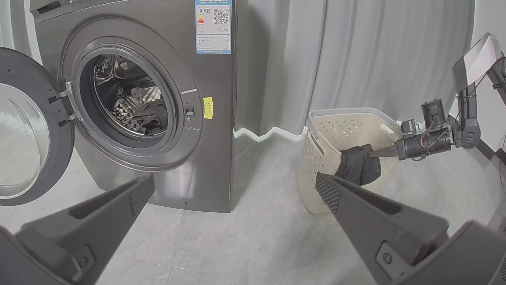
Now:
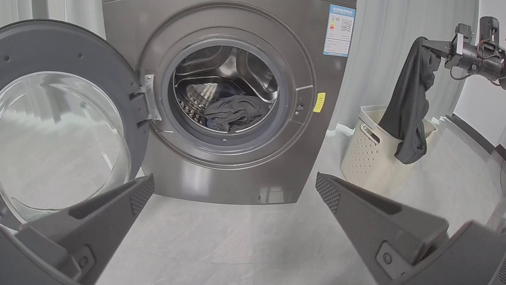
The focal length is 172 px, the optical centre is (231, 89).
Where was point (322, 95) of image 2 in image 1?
[209, 100]
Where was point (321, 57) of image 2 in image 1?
[196, 57]
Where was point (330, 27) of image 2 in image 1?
[198, 21]
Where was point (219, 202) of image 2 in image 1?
[153, 203]
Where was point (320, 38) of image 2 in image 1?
[190, 36]
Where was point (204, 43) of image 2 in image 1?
[93, 53]
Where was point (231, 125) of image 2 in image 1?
[148, 128]
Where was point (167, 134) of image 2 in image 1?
[92, 134]
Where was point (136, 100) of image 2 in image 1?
[55, 103]
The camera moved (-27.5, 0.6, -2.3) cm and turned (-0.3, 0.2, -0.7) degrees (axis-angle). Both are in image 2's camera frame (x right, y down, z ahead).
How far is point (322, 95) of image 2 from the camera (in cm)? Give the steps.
Match in image 1: (209, 100)
Lens distortion: too large to triangulate
Depth by eye ~ 40.0 cm
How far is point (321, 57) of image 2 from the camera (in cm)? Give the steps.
Match in image 1: (196, 57)
Lens distortion: too large to triangulate
Depth by eye ~ 36.2 cm
